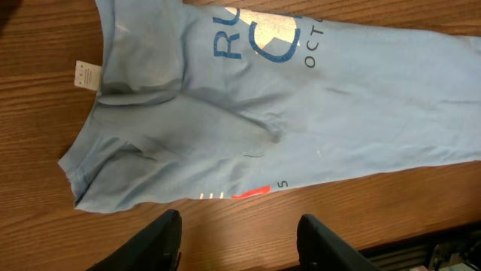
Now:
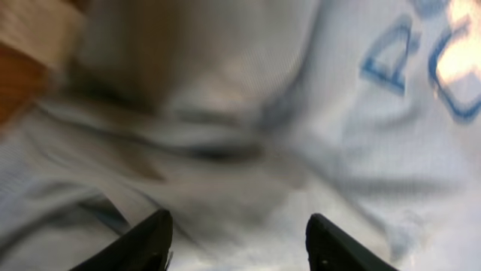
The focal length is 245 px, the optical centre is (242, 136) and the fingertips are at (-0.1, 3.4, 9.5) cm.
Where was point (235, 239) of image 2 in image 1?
[191, 146]
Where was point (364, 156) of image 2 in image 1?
[238, 93]
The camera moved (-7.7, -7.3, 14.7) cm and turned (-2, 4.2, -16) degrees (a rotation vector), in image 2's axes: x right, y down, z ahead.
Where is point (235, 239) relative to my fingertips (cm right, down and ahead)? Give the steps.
Match in image 1: (191, 146)
Lens distortion: small
Without the rotation = (191, 146) rotated by (2, -4.2, 16) degrees = (173, 120)
Disparity in y = 120 - 239 = -119 px
Pixels from centre = 120 - 136 = -16 px
Depth = (focal length × move down - pixels from centre × move ahead) / disparity = (245 × (-7.3) - (-16) × 14.7) / (-119) = (-1788.5 - (-235.2)) / (-119) = -1553.3 / (-119) = 13.1 cm
Right of the camera = (x - centre x) × depth / focal length = (235 - 242) × 13.1 / 245 = -0.4 cm
Down from the camera = (y - centre y) × depth / focal length = (239 - 136) × 13.1 / 245 = 5.5 cm
From the fingertips = (right, down, depth) - fingertips = (-0.4, 5.5, 13.1) - (-0.1, 3.4, 9.5) = (-0.3, 2.1, 3.6) cm
Between the fingers? no
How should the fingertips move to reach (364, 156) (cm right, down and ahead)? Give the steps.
Match in image 1: (238, 93)
Lens distortion: small
Without the rotation = (238, 93) rotated by (2, -4.2, 16) degrees = (233, 82)
Disparity in x = 233 - 364 = -131 px
Pixels from centre = 233 - 242 = -9 px
Depth = (focal length × move right - pixels from centre × move ahead) / disparity = (245 × (-7.7) - (-9) × 14.7) / (-131) = (-1886.5 - (-132.3)) / (-131) = -1754.2 / (-131) = 13.4 cm
Right of the camera = (x - centre x) × depth / focal length = (364 - 242) × 13.4 / 245 = 6.7 cm
Down from the camera = (y - centre y) × depth / focal length = (156 - 136) × 13.4 / 245 = 1.1 cm
From the fingertips = (right, down, depth) - fingertips = (6.7, 1.1, 13.4) - (-0.1, 3.4, 9.5) = (6.8, -2.3, 3.9) cm
Between the fingers? no
